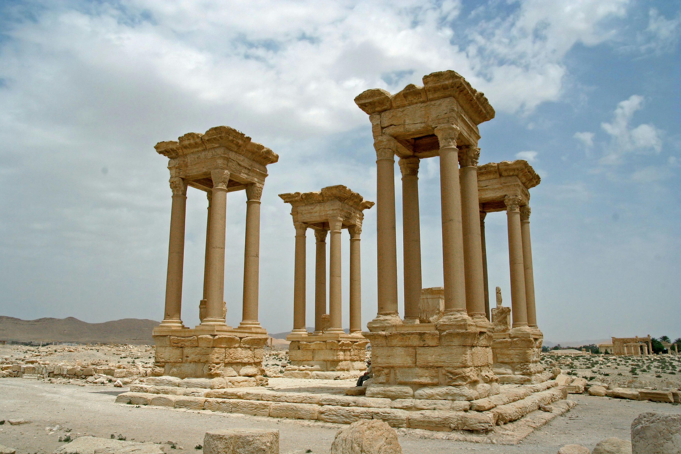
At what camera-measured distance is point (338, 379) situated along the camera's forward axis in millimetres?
20328

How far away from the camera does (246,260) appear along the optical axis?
18.7 m

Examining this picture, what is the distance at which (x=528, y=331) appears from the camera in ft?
62.3

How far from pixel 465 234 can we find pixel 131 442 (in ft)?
31.5

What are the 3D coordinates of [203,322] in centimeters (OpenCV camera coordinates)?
(-456, 318, 1653)

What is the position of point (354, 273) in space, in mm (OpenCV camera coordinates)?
(717, 2414, 25625)

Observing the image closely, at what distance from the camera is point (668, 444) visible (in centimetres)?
639

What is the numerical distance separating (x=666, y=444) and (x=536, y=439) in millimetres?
3892

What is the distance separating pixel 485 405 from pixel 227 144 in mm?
12242

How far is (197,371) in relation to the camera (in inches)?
627

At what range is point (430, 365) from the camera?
11688 mm

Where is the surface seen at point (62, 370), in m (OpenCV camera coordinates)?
(-13.05, 6.72, 23.41)

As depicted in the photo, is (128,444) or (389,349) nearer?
(128,444)

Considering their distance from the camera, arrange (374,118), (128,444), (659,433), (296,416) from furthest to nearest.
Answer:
(374,118)
(296,416)
(128,444)
(659,433)

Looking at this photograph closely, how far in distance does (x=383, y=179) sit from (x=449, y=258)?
2974 mm

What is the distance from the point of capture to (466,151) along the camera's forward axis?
14.8 metres

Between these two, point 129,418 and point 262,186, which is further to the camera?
point 262,186

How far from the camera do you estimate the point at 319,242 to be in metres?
27.8

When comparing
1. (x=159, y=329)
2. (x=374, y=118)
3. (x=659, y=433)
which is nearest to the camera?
(x=659, y=433)

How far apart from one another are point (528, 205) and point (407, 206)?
940cm

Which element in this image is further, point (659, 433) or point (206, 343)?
point (206, 343)

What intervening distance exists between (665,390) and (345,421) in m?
12.7

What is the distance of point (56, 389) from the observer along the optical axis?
18.7 meters
